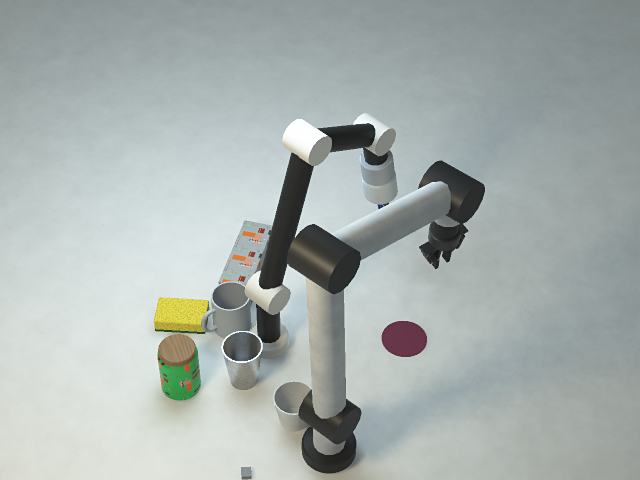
camera depth of the jar at pixel x=179, y=367 (cm)	246
depth at the coaster at pixel x=404, y=339 (cm)	266
the cup at pixel x=242, y=358 z distance from camera (cm)	258
range to the surface at x=330, y=171 (cm)	304
viewer distance to the surface at x=224, y=322 (cm)	262
additional distance the surface at x=229, y=87 beyond the surface at x=413, y=327 (cm)	60
